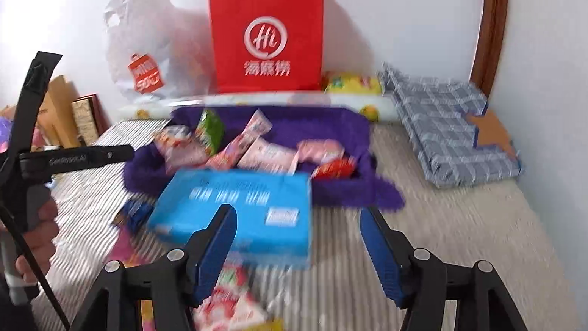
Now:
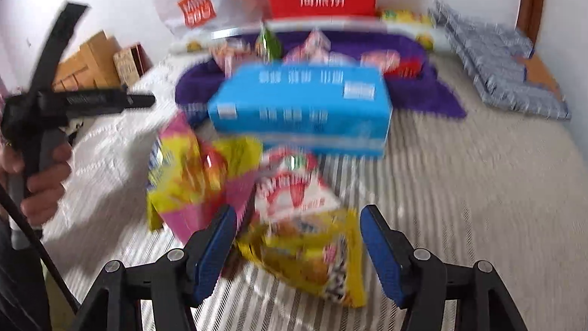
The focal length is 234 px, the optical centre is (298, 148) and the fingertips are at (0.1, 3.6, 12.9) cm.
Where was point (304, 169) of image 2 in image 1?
[234, 284]
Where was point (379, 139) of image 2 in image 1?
[302, 256]
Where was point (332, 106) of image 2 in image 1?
[254, 235]
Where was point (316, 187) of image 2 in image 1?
[244, 303]
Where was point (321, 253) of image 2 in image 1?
out of view
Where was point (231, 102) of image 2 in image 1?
[165, 222]
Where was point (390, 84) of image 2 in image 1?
[322, 186]
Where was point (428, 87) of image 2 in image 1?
[363, 185]
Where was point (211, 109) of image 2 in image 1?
[149, 222]
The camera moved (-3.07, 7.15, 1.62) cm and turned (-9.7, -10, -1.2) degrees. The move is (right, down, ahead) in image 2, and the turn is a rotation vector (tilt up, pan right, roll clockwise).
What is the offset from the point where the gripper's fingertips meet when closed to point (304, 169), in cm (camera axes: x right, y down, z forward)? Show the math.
In image 1: (234, 284)
Lens distortion: too large to triangulate
Estimated depth ≈ 18.5 cm
Right of the camera = (x − centre x) × depth / focal length = (304 − 298) × 18.5 / 234 = 0.5 cm
Down from the camera = (y − centre y) × depth / focal length = (169 − 148) × 18.5 / 234 = 1.7 cm
Offset = (right, down, depth) − fingertips = (0.5, 1.7, 18.5) − (0.1, 3.6, 12.9) = (0.4, -1.9, 5.6) cm
Between the fingers? no
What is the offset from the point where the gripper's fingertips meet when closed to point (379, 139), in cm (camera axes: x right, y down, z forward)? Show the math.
In image 1: (302, 256)
Lens distortion: too large to triangulate
Estimated depth ≈ 18.5 cm
Right of the camera ≈ 6.7 cm
Down from the camera ≈ -0.8 cm
Offset = (right, down, depth) − fingertips = (6.7, -0.8, 18.5) − (0.1, 3.6, 12.9) = (6.6, -4.4, 5.6) cm
Between the fingers? no
